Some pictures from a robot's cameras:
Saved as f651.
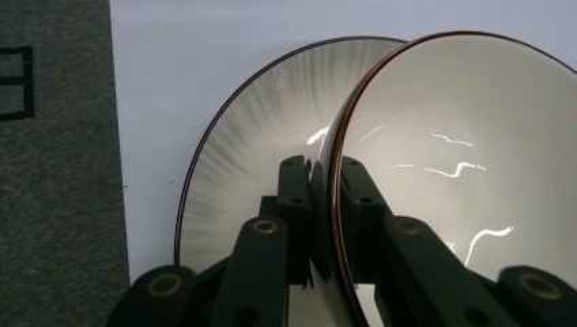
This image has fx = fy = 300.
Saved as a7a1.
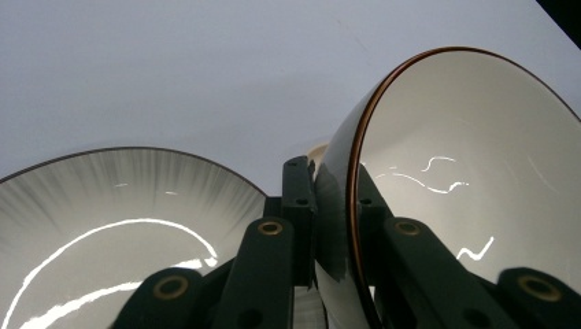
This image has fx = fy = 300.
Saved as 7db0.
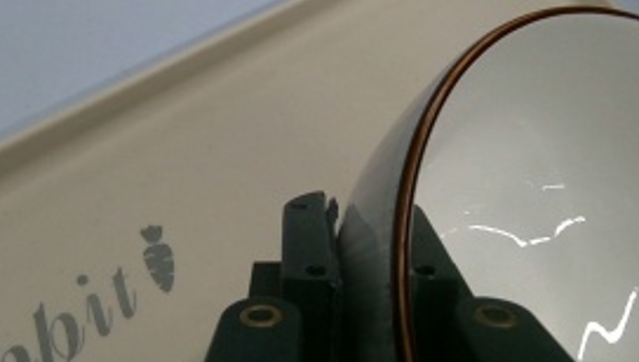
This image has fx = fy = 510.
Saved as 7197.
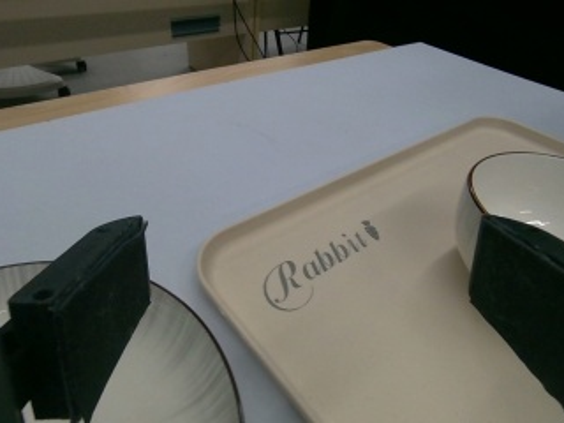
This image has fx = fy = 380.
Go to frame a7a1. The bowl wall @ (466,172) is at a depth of 11.8 cm.
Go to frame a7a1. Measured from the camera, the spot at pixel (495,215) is 11.9 cm away.
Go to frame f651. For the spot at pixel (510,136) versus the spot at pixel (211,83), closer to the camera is the spot at pixel (510,136).
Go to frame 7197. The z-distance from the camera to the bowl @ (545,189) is 24.8 cm.
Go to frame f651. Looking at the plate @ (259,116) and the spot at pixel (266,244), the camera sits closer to the spot at pixel (266,244).
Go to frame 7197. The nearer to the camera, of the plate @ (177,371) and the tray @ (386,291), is the plate.
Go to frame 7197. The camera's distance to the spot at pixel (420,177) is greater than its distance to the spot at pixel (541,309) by 25.4 cm.
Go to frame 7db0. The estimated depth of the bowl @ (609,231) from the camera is 12.3 cm.
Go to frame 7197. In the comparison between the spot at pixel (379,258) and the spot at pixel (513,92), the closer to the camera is the spot at pixel (379,258).
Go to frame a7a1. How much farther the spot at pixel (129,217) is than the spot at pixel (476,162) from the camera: 4.5 cm.
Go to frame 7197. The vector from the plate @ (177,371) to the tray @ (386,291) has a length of 12.8 cm.
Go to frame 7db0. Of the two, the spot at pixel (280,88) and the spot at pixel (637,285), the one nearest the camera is the spot at pixel (637,285).
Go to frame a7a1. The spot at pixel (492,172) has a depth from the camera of 11.2 cm.
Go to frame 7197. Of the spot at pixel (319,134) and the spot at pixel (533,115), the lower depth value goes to the spot at pixel (319,134).
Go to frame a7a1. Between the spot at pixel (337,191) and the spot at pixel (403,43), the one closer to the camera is the spot at pixel (337,191).
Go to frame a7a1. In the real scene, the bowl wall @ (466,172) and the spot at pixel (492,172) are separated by 0.9 cm, point to point.
